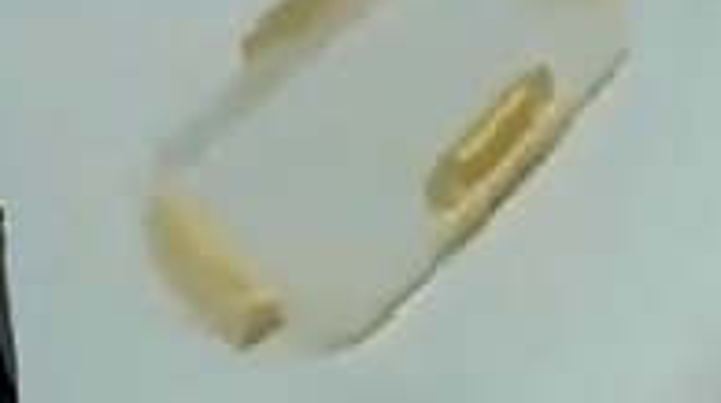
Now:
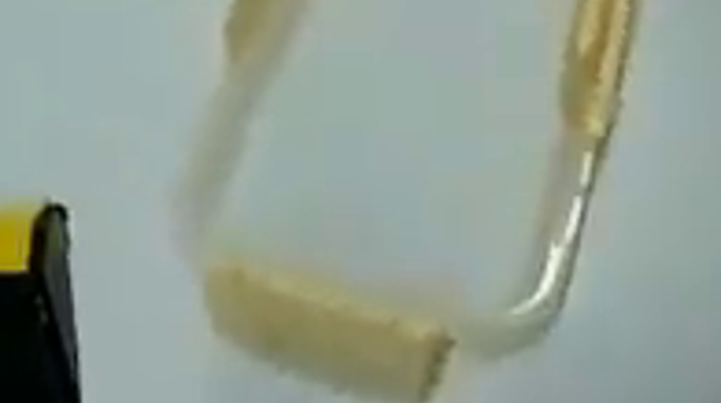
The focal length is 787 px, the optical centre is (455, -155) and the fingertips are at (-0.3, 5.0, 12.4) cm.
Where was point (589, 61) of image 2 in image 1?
[469, 167]
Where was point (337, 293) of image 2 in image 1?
[226, 250]
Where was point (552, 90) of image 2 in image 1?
[423, 180]
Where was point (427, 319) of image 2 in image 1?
[270, 291]
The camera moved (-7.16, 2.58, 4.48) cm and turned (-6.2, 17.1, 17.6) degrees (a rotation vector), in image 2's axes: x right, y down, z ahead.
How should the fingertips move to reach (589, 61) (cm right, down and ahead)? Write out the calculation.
Match in image 1: (469, 167)
Lens distortion: significant, but it mostly cancels in the depth
Without the rotation = (469, 167) rotated by (6.2, -17.1, -17.6) degrees = (320, 95)
Disparity in x = 320 - 589 = -269 px
Pixels from centre = 320 - 455 = -135 px
Depth = (focal length × move right - pixels from centre × move ahead) / disparity = (787 × (-7.16) - (-135) × 4.48) / (-269) = (-5634.92 - (-604.8)) / (-269) = -5030.12 / (-269) = 18.7 cm
Right of the camera ≈ 3.3 cm
Down from the camera ≈ 5.3 cm
From the fingertips = (right, down, depth) - fingertips = (3.3, 5.3, 18.7) - (-0.3, 5.0, 12.4) = (3.6, 0.3, 6.3) cm
Would the fingertips close on that exact spot? no
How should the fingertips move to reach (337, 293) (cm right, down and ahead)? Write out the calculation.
Match in image 1: (226, 250)
Lens distortion: significant, but it mostly cancels in the depth
Without the rotation = (226, 250) rotated by (6.2, -17.1, -17.6) degrees = (102, 276)
Disparity in x = 102 - 337 = -235 px
Pixels from centre = 102 - 455 = -353 px
Depth = (focal length × move right - pixels from centre × move ahead) / disparity = (787 × (-7.16) - (-353) × 4.48) / (-235) = (-5634.92 - (-1581.44)) / (-235) = -4053.48 / (-235) = 17.2 cm
Right of the camera ≈ -3.0 cm
Down from the camera ≈ 11.2 cm
From the fingertips = (right, down, depth) - fingertips = (-3.0, 11.2, 17.2) - (-0.3, 5.0, 12.4) = (-2.7, 6.2, 4.8) cm
Would the fingertips close on that exact spot? no
